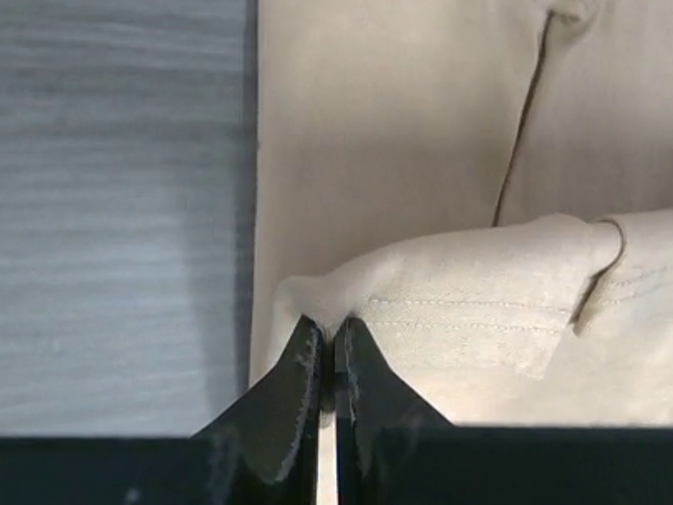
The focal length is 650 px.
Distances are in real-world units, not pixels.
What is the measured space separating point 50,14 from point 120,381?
122mm

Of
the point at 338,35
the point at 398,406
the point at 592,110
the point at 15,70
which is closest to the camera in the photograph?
the point at 398,406

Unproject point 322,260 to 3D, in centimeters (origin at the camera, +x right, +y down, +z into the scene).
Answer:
(-0.5, 0.3, 22.9)

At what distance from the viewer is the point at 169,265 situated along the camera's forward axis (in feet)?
0.719

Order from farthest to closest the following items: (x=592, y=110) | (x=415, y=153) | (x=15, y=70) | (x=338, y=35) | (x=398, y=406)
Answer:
(x=592, y=110) > (x=415, y=153) > (x=338, y=35) > (x=15, y=70) > (x=398, y=406)

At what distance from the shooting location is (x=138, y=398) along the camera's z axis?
23.5cm

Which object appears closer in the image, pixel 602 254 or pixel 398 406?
pixel 398 406

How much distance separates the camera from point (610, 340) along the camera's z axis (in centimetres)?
24.1

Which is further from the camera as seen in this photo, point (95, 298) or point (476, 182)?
point (476, 182)

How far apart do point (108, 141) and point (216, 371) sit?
9.2cm

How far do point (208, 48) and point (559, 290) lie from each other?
0.128m

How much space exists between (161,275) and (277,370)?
12.4cm

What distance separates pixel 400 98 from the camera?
21.6 centimetres

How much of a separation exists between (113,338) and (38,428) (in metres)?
0.042

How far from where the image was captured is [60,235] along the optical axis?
0.204 m

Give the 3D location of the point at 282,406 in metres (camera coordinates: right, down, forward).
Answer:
(-0.007, 0.021, 0.091)

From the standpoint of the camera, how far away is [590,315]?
204 millimetres

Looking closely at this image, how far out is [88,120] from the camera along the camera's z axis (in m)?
0.193

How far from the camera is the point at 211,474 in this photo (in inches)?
1.31

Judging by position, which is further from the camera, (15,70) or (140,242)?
(140,242)

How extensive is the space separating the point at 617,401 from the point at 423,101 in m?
0.152

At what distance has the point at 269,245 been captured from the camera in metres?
0.224

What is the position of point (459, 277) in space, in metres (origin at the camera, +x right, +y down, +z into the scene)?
(0.034, 0.007, 0.179)
